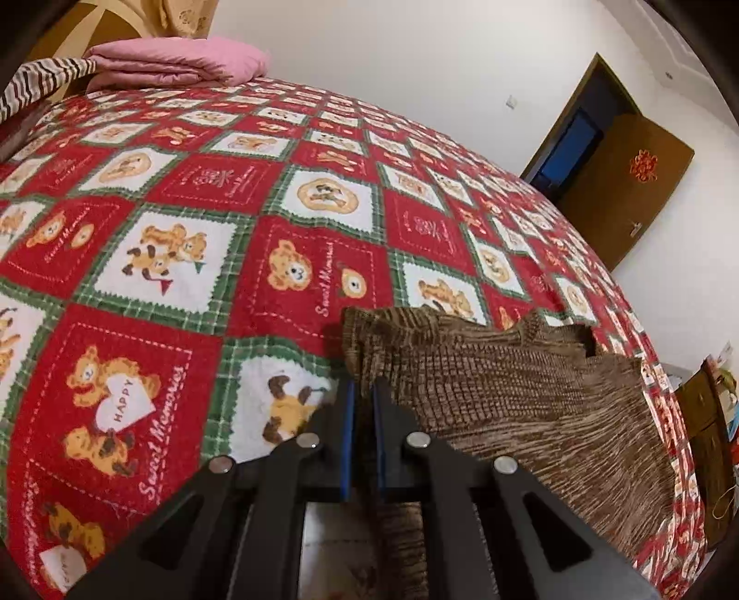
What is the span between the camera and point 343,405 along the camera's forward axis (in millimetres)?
97

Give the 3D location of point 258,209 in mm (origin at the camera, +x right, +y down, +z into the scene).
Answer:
(-71, -72, 178)

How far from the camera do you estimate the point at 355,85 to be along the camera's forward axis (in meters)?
1.25

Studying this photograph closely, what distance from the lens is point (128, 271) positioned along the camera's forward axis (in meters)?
0.11

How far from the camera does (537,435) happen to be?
12.9cm

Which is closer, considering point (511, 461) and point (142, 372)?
point (511, 461)

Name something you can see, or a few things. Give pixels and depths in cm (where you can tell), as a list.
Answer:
- folded pink quilt (184, 60)
- brown door (619, 184)
- wooden cabinet (706, 415)
- red teddy-bear bedspread (138, 341): 9.6 cm
- brown ribbed knit garment (508, 396): 14.0 cm

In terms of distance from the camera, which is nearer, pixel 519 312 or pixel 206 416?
pixel 206 416

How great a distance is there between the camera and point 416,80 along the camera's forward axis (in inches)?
49.73

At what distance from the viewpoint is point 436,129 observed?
1544mm

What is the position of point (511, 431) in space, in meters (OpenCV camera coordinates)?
(0.080, 0.062, 0.124)

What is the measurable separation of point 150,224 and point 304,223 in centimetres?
10.6

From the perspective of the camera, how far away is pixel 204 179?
0.18m

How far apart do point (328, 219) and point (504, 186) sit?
68.3 cm

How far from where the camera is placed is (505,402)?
13.6 centimetres

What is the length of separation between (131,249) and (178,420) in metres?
0.10

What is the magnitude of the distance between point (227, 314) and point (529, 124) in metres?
2.40

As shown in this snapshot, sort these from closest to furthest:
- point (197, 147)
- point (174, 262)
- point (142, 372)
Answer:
point (142, 372) → point (174, 262) → point (197, 147)
